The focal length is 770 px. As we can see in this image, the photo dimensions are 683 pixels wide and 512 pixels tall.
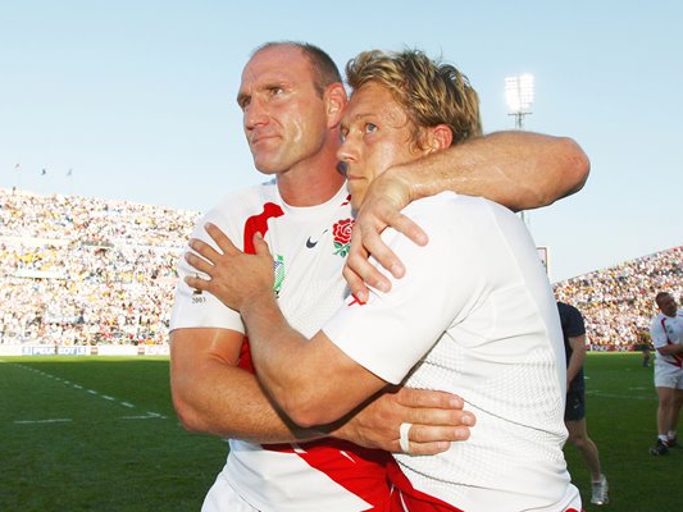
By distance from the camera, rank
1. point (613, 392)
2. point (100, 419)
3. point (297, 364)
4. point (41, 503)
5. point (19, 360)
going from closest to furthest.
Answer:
point (297, 364) → point (41, 503) → point (100, 419) → point (613, 392) → point (19, 360)

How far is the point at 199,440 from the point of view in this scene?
11865 mm

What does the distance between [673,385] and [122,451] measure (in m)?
8.17

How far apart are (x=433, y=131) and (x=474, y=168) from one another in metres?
0.21

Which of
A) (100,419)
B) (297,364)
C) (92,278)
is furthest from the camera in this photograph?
(92,278)

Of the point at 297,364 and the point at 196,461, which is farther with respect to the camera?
the point at 196,461

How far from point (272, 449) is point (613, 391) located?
63.6ft

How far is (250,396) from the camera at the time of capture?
2.40 m

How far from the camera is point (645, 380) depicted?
2380 cm

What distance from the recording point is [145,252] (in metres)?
60.6

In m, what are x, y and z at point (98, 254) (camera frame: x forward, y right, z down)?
(58.08, -18.34, -0.15)

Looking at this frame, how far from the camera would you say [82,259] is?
56.6m

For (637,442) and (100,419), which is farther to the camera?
(100,419)

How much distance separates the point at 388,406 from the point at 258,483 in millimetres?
1053

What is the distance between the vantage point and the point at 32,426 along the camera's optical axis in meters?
13.6

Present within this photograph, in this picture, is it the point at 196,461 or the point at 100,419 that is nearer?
the point at 196,461

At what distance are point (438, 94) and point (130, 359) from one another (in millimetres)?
38816

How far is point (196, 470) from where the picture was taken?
379 inches

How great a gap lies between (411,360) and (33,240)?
59977 millimetres

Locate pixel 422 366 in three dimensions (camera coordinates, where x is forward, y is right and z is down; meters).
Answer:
(2.01, 0.21, 0.29)

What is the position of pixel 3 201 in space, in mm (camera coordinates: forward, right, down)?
(61407, -26908, -4335)

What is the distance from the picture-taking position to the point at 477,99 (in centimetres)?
243

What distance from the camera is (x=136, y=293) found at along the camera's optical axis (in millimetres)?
54323
